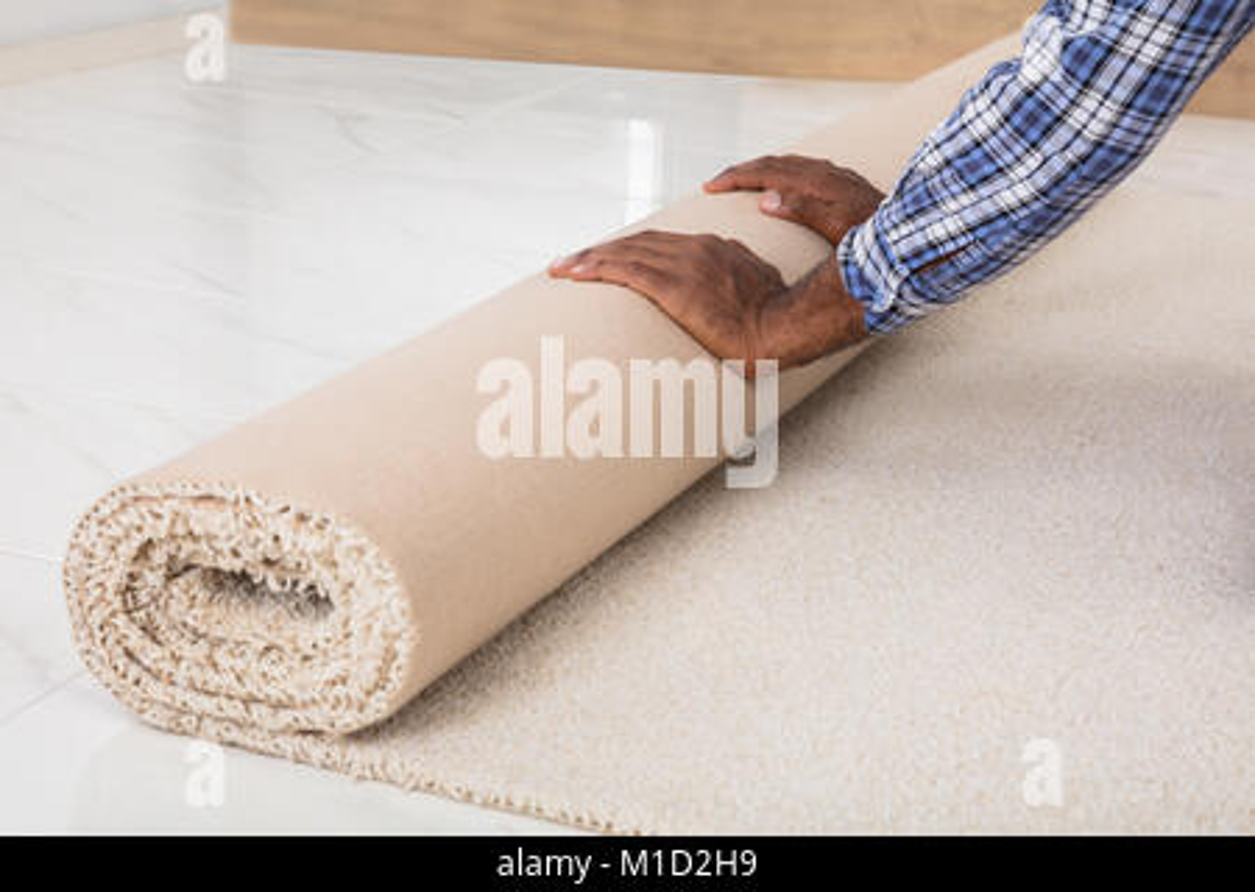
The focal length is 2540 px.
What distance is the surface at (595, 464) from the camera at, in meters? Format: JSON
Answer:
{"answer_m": 1.76}
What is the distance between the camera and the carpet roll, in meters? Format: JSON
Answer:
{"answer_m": 1.60}
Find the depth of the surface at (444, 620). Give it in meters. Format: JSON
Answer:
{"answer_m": 1.60}
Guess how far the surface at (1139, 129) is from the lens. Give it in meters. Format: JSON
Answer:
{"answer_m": 1.77}
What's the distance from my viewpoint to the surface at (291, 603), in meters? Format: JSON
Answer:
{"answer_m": 1.64}
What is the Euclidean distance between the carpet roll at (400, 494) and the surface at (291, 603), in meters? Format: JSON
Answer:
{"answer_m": 0.11}
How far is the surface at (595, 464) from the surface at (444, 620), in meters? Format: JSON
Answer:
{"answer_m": 0.21}
